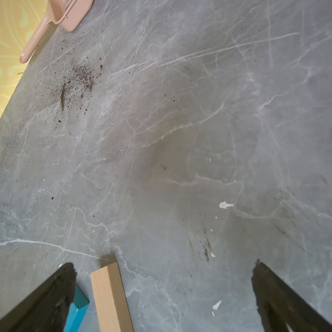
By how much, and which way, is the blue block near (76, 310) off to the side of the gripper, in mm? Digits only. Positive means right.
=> -86
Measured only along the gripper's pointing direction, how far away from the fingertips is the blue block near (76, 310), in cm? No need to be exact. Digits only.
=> 5
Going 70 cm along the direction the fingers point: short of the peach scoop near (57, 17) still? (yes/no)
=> No
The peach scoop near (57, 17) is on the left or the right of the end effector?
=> left
